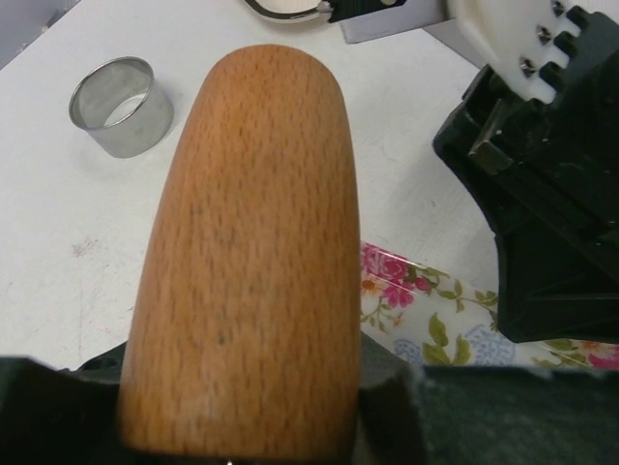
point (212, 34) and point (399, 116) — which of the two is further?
point (212, 34)

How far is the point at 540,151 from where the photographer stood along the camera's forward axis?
0.346 ft

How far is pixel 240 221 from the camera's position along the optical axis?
0.202ft

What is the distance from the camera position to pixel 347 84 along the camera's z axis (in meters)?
0.299

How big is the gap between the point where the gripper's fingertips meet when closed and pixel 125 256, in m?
0.165

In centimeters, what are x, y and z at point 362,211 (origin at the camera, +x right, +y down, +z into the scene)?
(3.1, -1.2, 25.4)

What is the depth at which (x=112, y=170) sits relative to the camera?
31.0 cm

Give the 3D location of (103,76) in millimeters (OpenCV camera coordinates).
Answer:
(-160, -122, 314)

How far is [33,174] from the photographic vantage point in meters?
0.326

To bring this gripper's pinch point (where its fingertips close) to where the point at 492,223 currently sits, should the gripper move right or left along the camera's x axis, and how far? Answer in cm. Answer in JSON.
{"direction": "right", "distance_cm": 7.8}

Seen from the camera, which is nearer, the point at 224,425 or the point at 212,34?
the point at 224,425

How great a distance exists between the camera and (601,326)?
159 mm

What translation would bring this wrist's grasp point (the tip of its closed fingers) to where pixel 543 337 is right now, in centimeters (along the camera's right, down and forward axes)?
(11.4, 2.5, 3.3)

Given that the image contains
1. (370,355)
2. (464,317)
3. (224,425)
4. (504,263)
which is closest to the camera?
(224,425)

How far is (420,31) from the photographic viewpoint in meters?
0.308

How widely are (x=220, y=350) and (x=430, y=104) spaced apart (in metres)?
0.262

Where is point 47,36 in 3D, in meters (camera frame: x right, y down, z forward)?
(-0.269, -0.202, 0.410)

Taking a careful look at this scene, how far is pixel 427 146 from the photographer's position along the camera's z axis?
264 millimetres

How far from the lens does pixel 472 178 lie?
13.5cm

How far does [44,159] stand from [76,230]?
0.287 ft

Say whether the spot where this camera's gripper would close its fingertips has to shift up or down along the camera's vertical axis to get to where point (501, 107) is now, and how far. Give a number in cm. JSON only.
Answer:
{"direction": "up", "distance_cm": 5.2}

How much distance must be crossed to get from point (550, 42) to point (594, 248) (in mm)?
60

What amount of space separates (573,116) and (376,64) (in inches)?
8.43

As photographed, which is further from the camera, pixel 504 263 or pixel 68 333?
pixel 68 333

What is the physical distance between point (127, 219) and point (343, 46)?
203 millimetres

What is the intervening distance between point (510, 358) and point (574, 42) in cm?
13.8

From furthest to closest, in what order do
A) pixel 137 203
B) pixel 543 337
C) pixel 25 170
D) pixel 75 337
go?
pixel 25 170, pixel 137 203, pixel 75 337, pixel 543 337
